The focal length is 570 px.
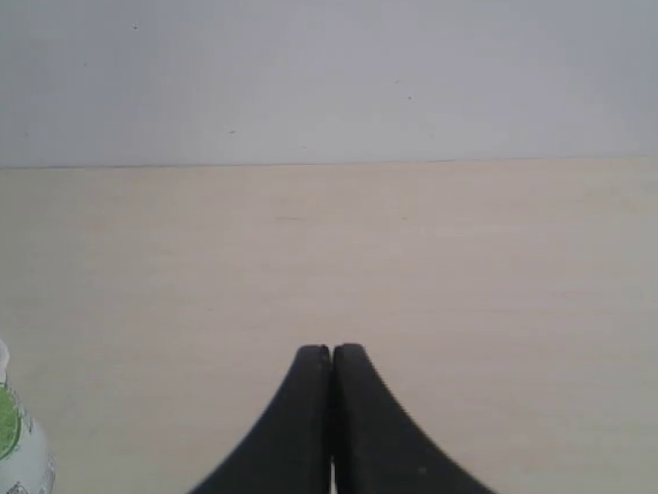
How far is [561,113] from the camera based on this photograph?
717 millimetres

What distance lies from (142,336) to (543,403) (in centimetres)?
30.8

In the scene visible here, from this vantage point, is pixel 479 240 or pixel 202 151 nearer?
pixel 479 240

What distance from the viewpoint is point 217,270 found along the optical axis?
542 millimetres

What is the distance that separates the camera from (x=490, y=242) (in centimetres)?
58.0

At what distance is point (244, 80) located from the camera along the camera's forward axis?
68.3 cm

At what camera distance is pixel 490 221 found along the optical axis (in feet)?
2.025

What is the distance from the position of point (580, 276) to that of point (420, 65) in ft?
1.014

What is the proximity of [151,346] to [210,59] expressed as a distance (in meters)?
0.369

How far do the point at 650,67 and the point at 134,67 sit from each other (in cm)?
61.7

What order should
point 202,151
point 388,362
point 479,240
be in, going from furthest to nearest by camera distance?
point 202,151
point 479,240
point 388,362

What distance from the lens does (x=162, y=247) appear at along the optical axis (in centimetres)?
57.5

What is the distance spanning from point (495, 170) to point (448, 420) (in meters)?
0.414

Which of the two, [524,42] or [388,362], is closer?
[388,362]

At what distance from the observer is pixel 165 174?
72.0 cm

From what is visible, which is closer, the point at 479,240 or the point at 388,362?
the point at 388,362

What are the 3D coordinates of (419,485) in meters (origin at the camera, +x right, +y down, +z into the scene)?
(0.011, 0.028, 0.070)

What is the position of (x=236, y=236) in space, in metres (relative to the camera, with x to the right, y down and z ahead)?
(-0.097, -0.012, 0.593)

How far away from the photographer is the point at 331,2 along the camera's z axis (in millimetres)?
633

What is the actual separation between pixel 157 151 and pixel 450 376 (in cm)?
49.1

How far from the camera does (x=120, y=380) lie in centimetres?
42.5

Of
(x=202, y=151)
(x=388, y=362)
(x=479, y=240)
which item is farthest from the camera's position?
(x=202, y=151)

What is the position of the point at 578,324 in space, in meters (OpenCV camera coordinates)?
(0.205, 0.064, 0.476)
